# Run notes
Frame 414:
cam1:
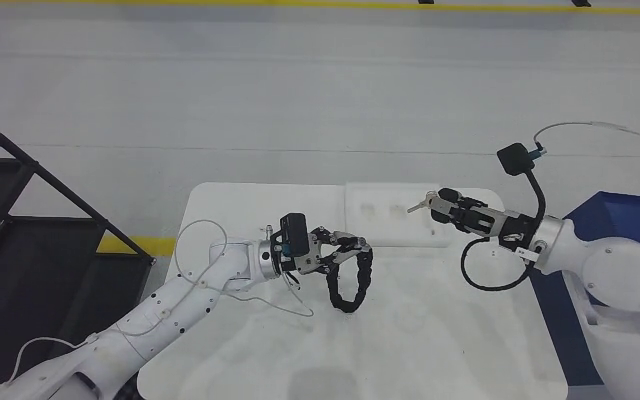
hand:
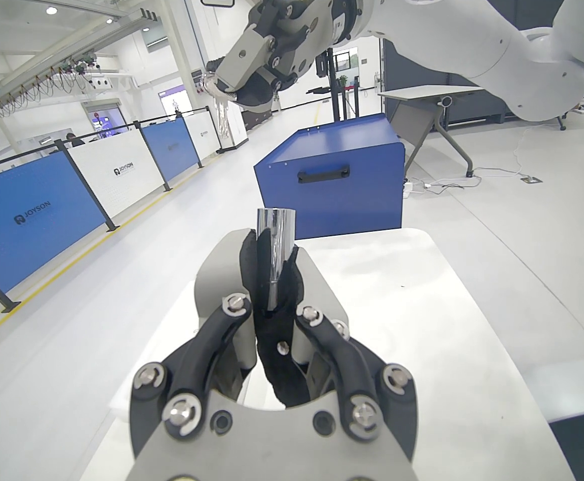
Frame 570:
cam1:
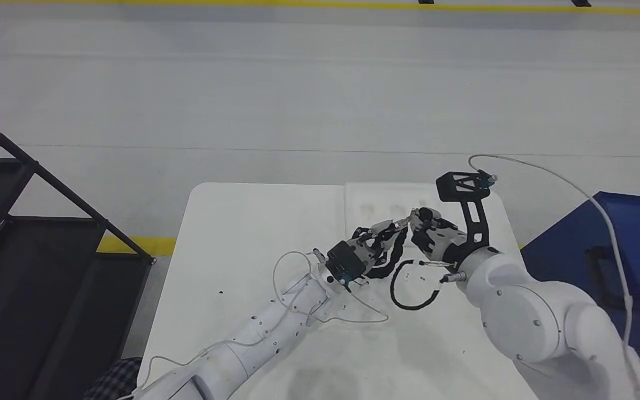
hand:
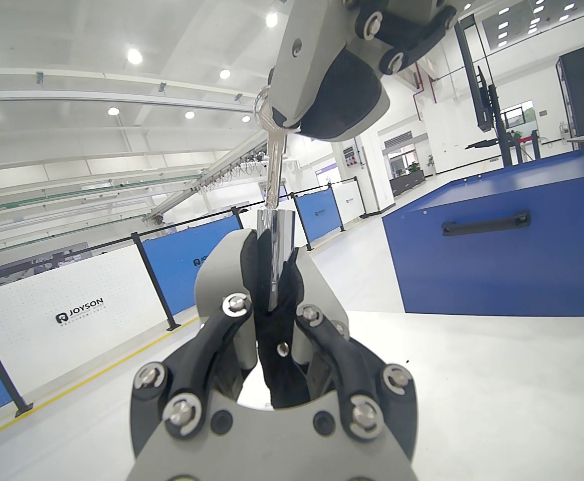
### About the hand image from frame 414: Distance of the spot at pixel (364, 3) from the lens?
0.7 ft.

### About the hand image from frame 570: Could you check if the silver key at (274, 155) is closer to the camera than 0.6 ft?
Yes.

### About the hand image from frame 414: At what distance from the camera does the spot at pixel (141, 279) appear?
6.2 ft.

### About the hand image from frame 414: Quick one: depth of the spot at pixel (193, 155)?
17.1 ft.

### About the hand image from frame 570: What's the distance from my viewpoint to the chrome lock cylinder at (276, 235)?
0.4 ft.

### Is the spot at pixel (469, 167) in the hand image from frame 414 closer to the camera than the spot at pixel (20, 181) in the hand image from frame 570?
Yes.

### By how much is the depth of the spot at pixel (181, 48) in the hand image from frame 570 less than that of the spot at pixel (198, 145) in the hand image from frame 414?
5.4 ft.

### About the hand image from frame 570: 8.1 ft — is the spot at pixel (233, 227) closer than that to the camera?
No.

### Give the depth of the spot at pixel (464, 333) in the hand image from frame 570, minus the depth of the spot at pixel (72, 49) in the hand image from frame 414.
-12.1 ft.

